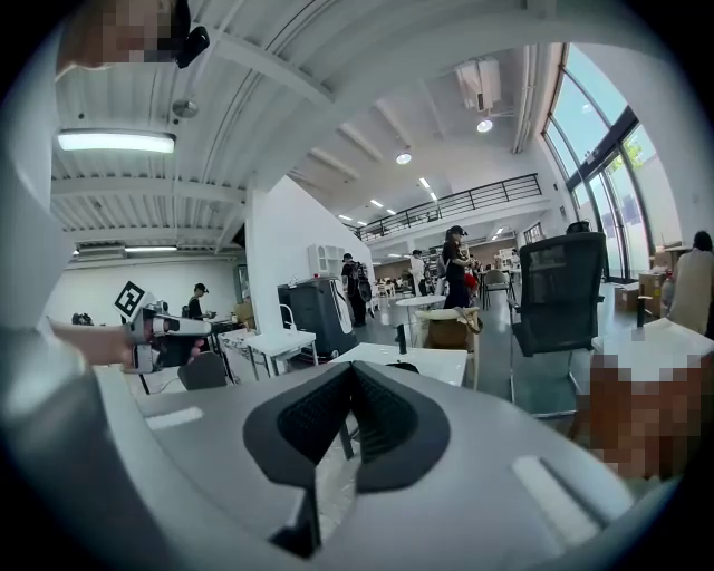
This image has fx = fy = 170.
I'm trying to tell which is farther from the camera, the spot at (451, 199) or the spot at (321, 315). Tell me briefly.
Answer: the spot at (451, 199)
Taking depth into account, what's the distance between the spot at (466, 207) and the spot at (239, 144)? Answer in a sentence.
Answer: My estimate is 666 centimeters.
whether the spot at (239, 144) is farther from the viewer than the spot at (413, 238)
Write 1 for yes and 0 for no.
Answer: 0
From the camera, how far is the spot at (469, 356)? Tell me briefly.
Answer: Roughly 89 centimeters.
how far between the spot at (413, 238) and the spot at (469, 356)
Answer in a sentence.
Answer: My estimate is 606 centimeters.
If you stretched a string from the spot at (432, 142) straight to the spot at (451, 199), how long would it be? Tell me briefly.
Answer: Roughly 238 centimeters in a straight line.
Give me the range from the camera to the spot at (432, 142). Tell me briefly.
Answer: Close to 509 centimeters.
